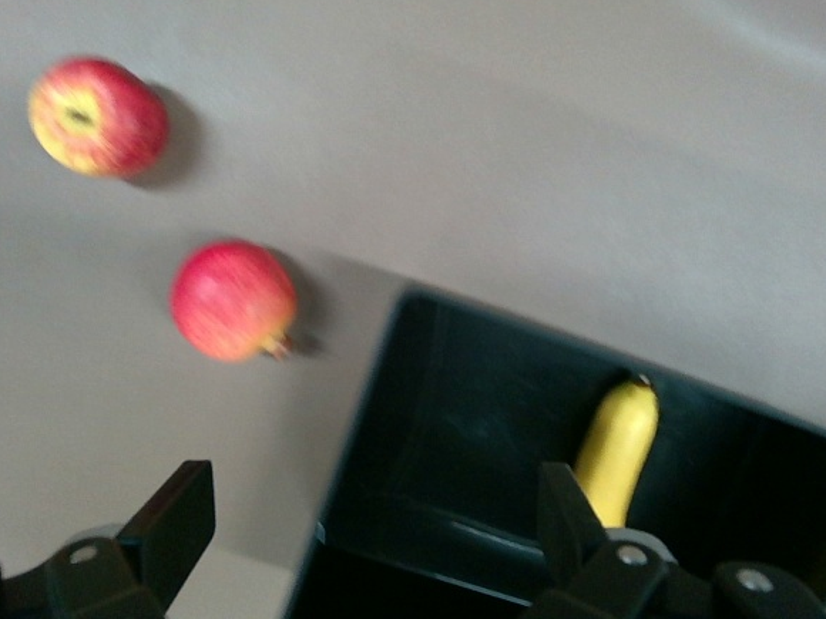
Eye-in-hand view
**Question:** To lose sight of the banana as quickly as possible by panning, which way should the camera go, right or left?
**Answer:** left

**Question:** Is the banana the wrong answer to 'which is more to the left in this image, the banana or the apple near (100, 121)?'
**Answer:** yes

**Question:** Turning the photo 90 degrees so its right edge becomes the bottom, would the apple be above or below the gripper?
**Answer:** above

